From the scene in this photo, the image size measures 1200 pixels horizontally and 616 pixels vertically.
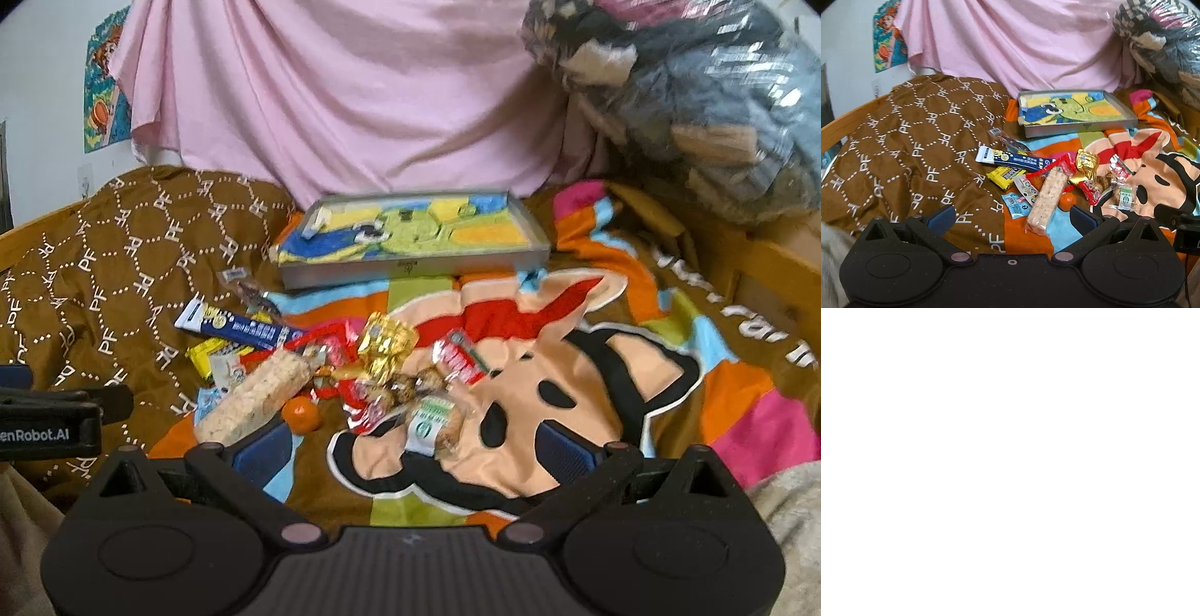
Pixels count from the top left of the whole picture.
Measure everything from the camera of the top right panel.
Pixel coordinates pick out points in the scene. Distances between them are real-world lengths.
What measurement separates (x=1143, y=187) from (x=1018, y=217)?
0.927 feet

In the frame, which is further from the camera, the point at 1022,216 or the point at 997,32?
the point at 997,32

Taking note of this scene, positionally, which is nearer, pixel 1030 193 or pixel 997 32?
pixel 1030 193

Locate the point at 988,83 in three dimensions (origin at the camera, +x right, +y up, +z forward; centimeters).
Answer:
(-7.7, 25.5, 51.9)

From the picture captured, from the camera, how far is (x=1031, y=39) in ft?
1.729

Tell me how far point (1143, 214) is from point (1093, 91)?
1.689 ft

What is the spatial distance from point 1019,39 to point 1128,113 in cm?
45.5

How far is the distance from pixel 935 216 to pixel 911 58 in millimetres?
682

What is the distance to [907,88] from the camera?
0.425 metres

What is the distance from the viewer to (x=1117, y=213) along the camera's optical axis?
271mm

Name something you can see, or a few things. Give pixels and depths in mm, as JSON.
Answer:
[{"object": "tray", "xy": [1081, 129], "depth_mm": 438}]

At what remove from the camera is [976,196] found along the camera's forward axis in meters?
0.319

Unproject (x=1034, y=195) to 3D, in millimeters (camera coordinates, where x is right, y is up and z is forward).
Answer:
(40, -60, 331)

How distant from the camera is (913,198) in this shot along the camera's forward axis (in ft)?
0.836

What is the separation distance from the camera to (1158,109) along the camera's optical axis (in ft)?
1.395

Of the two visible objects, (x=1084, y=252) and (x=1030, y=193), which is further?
(x=1030, y=193)

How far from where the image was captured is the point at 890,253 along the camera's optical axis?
52 millimetres

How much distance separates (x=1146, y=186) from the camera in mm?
306
